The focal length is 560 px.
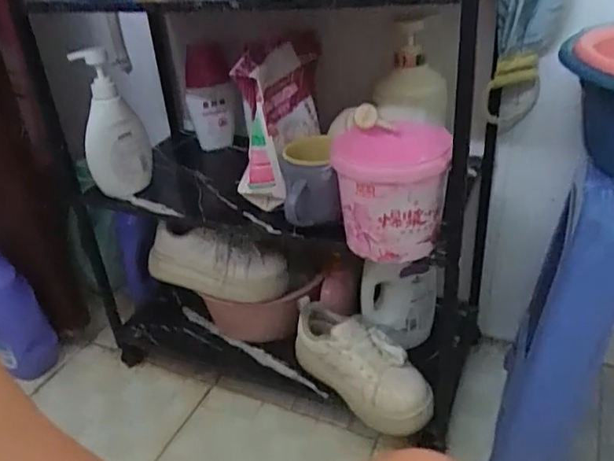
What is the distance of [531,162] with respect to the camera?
2.838 feet

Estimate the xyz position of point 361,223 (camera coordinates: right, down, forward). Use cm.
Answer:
(6.2, -0.9, 64.9)

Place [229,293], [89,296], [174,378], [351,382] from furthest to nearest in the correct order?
[89,296]
[174,378]
[229,293]
[351,382]

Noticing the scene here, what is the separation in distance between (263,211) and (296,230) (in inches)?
2.81

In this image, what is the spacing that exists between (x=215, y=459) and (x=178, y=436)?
3.13 inches

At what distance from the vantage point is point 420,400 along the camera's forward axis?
767 millimetres

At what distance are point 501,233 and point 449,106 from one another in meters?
0.307

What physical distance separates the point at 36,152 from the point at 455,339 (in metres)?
0.746

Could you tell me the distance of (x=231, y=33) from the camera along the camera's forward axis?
765mm

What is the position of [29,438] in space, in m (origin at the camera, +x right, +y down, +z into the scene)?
(-0.126, 0.095, 0.246)

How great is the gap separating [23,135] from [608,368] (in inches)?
41.03

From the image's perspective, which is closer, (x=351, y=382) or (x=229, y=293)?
(x=351, y=382)

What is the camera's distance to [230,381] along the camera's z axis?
3.128 feet

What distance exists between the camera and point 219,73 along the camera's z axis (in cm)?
84.5

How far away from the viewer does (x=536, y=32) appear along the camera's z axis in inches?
30.13

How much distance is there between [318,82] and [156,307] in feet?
1.840

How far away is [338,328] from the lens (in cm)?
81.5

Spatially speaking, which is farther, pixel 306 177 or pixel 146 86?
pixel 146 86

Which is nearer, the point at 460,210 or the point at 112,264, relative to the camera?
the point at 460,210

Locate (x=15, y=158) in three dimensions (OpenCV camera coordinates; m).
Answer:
(-0.477, -0.118, 0.880)

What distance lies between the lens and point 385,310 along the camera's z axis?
90.9cm

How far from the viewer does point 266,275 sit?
883 millimetres

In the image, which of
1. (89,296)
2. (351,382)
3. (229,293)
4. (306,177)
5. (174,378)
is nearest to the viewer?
(306,177)
